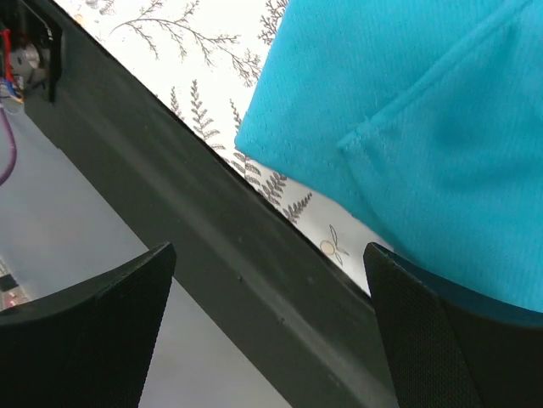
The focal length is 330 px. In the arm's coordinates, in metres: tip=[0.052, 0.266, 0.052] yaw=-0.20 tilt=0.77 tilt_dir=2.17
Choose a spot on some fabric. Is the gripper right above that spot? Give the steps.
Fabric: at (399, 106)
Spot straight below the gripper: (311, 222)
Gap right in the picture ≈ 0.041 m
Gap up in the picture ≈ 0.062 m
Picture right, in the arm's axes = (cos(yaw), sin(yaw)) = (cos(-0.20), sin(-0.20)) = (0.980, -0.199)
Picture up, in the arm's axes = (-sin(yaw), cos(yaw)) = (0.199, 0.980)
Move = gap right × picture right + gap up × picture up = 0.041 × (0.980, -0.199) + 0.062 × (0.199, 0.980) = (0.053, 0.053) m
New position = tip + move = (0.052, 0.266) + (0.053, 0.053) = (0.105, 0.319) m
Length of the move = √(0.053² + 0.053²) = 0.075 m
Lined up (within 0.02 m)? 0.075 ≥ 0.02, so no
